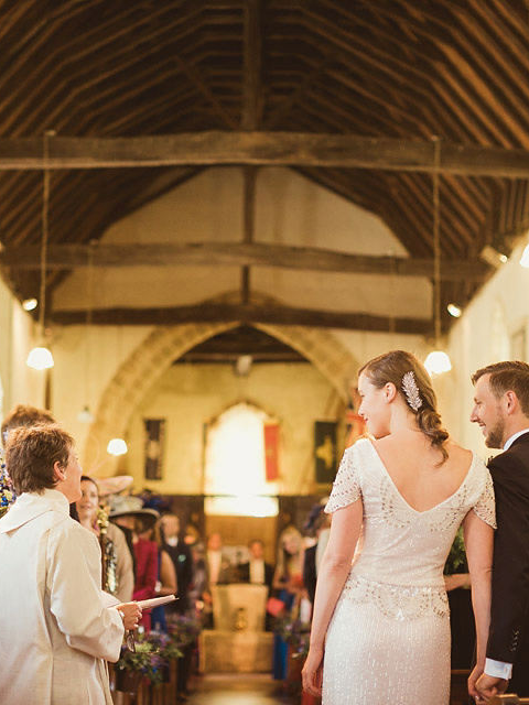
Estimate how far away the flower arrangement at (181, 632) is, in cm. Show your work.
Opposite edges: (183, 615), (183, 654)
Physical size ≈ 29.3 cm
Size in the image = 654 - 615 = 39 px
Focal length ≈ 1150 px
Depth = focal length * physical size / size in the image = 1150 * 29.3 / 39 = 864.0 cm
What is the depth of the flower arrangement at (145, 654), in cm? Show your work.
Opposite edges: (127, 636), (180, 657)
Physical size ≈ 29.6 cm
Size in the image = sqrt((180 - 127)^2 + (657 - 636)^2) = 57 px
Depth = focal length * physical size / size in the image = 1150 * 29.6 / 57 = 597.2 cm
